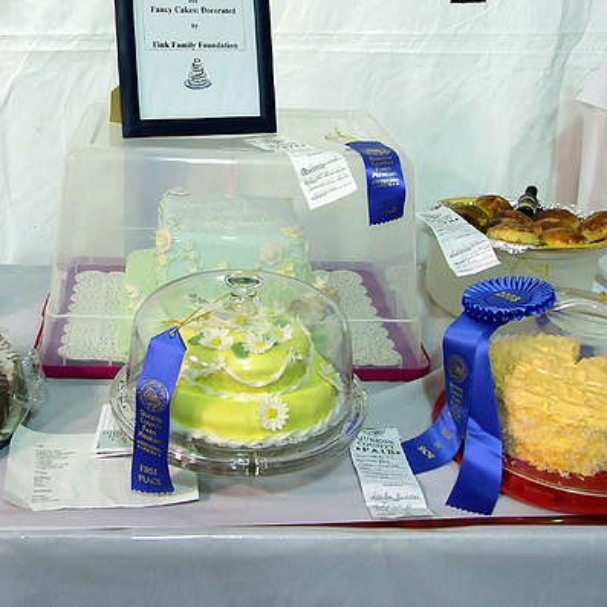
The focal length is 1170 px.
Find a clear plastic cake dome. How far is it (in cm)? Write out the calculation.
Pixel: (249, 372)
Opposite edges: (133, 332), (363, 415)
Apparent size = √((363 − 133)² + (415 − 332)²) = 245 px
Actual size ≈ 26.8 cm
Distance = focal length × actual size ÷ apparent size = 1170 × 26.8 ÷ 245 = 128.0 cm
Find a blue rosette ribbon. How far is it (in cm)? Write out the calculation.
Pixel: (474, 390)
Opposite edges: (447, 503), (505, 277)
Apparent size = √((505 − 447)² + (503 − 277)²) = 233 px
Actual size ≈ 26.6 cm
Distance = focal length × actual size ÷ apparent size = 1170 × 26.6 ÷ 233 = 133.6 cm
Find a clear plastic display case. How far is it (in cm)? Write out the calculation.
Pixel: (223, 230)
Opposite edges: (58, 233), (413, 239)
Apparent size = √((413 − 58)² + (239 − 233)²) = 355 px
Actual size ≈ 47.7 cm
Distance = focal length × actual size ÷ apparent size = 1170 × 47.7 ÷ 355 = 157.2 cm
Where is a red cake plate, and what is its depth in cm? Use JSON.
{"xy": [597, 488], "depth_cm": 127.7}
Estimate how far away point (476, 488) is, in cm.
128.5
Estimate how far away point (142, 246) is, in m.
1.61
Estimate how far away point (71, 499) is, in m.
1.26
